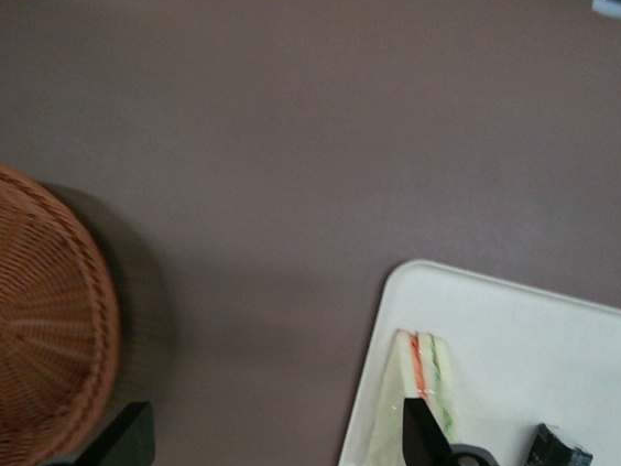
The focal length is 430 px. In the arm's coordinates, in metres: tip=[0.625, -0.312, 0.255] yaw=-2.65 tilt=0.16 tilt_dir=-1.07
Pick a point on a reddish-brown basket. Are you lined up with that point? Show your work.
Reddish-brown basket: pixel (37, 336)
Where the gripper would land: (324, 314)
Gap right in the image ≈ -0.271 m
Gap up in the image ≈ -0.017 m
Image right, in the arm's axes = (cos(yaw), sin(yaw)) = (cos(-2.65), sin(-2.65)) = (-0.882, -0.472)
Image up, in the arm's axes = (-sin(yaw), cos(yaw)) = (0.472, -0.882)
Move = gap right × image right + gap up × image up = -0.271 × (-0.882, -0.472) + (-0.017) × (0.472, -0.882) = (0.231, 0.143) m
Goal = tip + move = (0.625, -0.312) + (0.231, 0.143) = (0.856, -0.169) m
Distance to move = √(0.231² + 0.143²) = 0.272 m
Lined up (within 0.02 m)? 0.272 ≥ 0.02, so no
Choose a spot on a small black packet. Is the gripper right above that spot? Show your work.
Small black packet: pixel (557, 450)
Where the gripper would land: (324, 314)
Gap right in the image ≈ 0.210 m
Gap up in the image ≈ -0.119 m
Image right, in the arm's axes = (cos(yaw), sin(yaw)) = (cos(-2.65), sin(-2.65)) = (-0.882, -0.472)
Image up, in the arm's axes = (-sin(yaw), cos(yaw)) = (0.472, -0.882)
Move = gap right × image right + gap up × image up = 0.210 × (-0.882, -0.472) + (-0.119) × (0.472, -0.882) = (-0.241, 0.006) m
Goal = tip + move = (0.625, -0.312) + (-0.241, 0.006) = (0.384, -0.306) m
Distance to move = √((-0.241)² + 0.006²) = 0.241 m
Lined up (within 0.02 m)? 0.241 ≥ 0.02, so no
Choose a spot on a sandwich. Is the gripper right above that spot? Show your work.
Sandwich: pixel (420, 374)
Where the gripper would land: (324, 314)
Gap right in the image ≈ 0.092 m
Gap up in the image ≈ -0.057 m
Image right, in the arm's axes = (cos(yaw), sin(yaw)) = (cos(-2.65), sin(-2.65)) = (-0.882, -0.472)
Image up, in the arm's axes = (-sin(yaw), cos(yaw)) = (0.472, -0.882)
Move = gap right × image right + gap up × image up = 0.092 × (-0.882, -0.472) + (-0.057) × (0.472, -0.882) = (-0.108, 0.007) m
Goal = tip + move = (0.625, -0.312) + (-0.108, 0.007) = (0.517, -0.305) m
Distance to move = √((-0.108)² + 0.007²) = 0.108 m
Lined up (within 0.02 m)? 0.108 ≥ 0.02, so no
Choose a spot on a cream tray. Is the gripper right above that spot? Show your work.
Cream tray: pixel (555, 358)
Where the gripper would land: (324, 314)
Gap right in the image ≈ 0.226 m
Gap up in the image ≈ -0.045 m
Image right, in the arm's axes = (cos(yaw), sin(yaw)) = (cos(-2.65), sin(-2.65)) = (-0.882, -0.472)
Image up, in the arm's axes = (-sin(yaw), cos(yaw)) = (0.472, -0.882)
Move = gap right × image right + gap up × image up = 0.226 × (-0.882, -0.472) + (-0.045) × (0.472, -0.882) = (-0.221, -0.067) m
Goal = tip + move = (0.625, -0.312) + (-0.221, -0.067) = (0.404, -0.379) m
Distance to move = √((-0.221)² + (-0.067)²) = 0.231 m
Lined up (within 0.02 m)? 0.231 ≥ 0.02, so no
